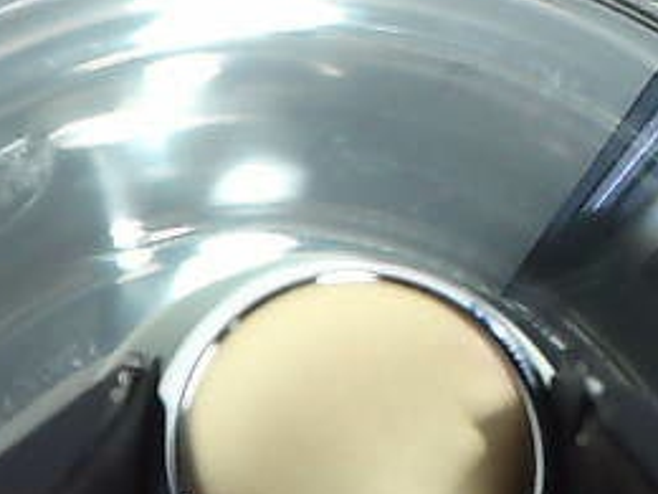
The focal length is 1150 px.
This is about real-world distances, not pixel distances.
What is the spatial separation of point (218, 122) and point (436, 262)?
51mm

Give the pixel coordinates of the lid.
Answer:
[163, 241]

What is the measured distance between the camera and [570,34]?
217 mm

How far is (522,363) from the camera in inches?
4.84

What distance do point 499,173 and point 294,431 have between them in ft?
0.388

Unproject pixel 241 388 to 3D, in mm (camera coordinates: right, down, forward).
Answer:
(-9, 14, 119)

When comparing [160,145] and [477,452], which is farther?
[160,145]

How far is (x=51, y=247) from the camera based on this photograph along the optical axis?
0.728ft

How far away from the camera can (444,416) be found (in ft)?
0.389

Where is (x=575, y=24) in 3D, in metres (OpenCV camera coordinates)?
(0.047, -0.043, 0.216)

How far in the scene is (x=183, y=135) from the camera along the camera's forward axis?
22.5 cm

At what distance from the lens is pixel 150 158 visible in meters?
0.225

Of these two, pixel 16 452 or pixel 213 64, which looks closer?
pixel 16 452

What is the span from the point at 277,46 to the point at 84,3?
0.123ft

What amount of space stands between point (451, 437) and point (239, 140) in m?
0.121

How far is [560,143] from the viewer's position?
0.220 metres

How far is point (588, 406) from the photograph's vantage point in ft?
0.389

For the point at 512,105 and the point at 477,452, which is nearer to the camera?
the point at 477,452
